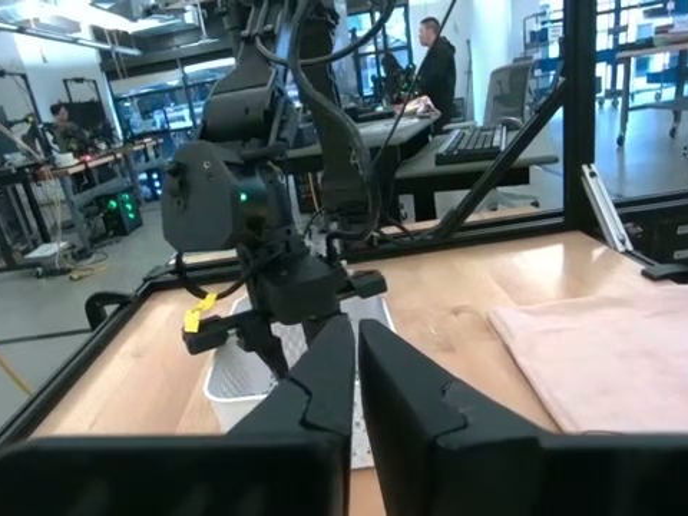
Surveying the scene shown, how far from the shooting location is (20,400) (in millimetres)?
1999

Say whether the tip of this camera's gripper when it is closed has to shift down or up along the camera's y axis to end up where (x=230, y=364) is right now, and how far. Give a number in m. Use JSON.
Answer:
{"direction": "down", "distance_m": 0.071}

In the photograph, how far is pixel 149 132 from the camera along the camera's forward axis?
4725mm

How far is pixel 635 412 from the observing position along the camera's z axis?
372mm

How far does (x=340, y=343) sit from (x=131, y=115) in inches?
208.28

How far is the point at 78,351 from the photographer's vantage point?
1.884 feet

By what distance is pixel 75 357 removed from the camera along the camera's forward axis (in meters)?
0.563

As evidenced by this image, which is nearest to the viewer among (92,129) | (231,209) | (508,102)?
(231,209)

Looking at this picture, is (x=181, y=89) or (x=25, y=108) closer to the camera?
(x=25, y=108)

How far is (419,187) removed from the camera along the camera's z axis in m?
1.114

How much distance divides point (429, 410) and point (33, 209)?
4414 millimetres

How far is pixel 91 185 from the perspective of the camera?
4.220 metres

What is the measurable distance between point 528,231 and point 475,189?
112 millimetres

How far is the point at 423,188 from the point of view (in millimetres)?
1112

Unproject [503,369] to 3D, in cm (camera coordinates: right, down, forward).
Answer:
(15.3, 10.7, 45.4)

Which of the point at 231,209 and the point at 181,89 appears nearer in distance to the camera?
the point at 231,209

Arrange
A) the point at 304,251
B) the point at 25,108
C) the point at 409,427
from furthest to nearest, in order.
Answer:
the point at 25,108, the point at 304,251, the point at 409,427

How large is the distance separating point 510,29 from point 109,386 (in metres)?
4.316

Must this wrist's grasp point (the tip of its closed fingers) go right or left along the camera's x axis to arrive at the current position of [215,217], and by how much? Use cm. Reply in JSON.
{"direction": "left", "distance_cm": 9.1}

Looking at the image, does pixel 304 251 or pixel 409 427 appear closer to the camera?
pixel 409 427

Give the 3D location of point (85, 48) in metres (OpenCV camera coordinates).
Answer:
(-2.754, -2.235, 4.754)

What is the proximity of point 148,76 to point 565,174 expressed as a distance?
4.888 meters

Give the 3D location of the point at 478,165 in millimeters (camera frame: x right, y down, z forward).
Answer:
(297, -206, 1057)

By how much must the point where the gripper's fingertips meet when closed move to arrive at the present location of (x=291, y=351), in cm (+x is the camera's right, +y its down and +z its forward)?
(-5.4, 7.0, 33.2)

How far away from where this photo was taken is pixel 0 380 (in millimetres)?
2190

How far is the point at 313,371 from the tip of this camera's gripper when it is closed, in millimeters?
34

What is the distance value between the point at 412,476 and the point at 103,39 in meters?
5.558
